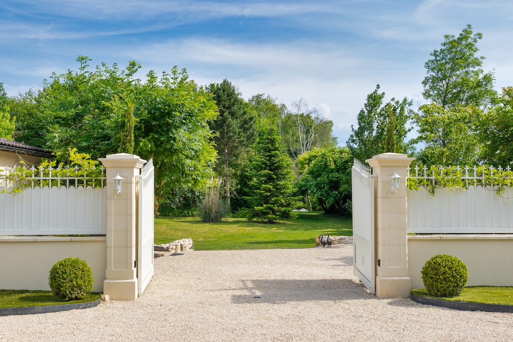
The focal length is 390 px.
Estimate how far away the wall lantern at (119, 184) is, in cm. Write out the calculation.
Endpoints: (117, 173), (120, 194)
Real size ≈ 32.2 cm
Size in pixels = √((120 − 117)² + (194 − 173)²) = 21 px
Distance from the camera = focal length × real size ÷ size in pixels = 390 × 32.2 ÷ 21 = 598.0 cm
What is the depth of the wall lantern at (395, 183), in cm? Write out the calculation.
Endpoints: (395, 171), (391, 191)
Real size ≈ 31.9 cm
Size in pixels = √((395 − 391)² + (191 − 171)²) = 20 px
Distance from the camera = focal length × real size ÷ size in pixels = 390 × 31.9 ÷ 20 = 622.0 cm
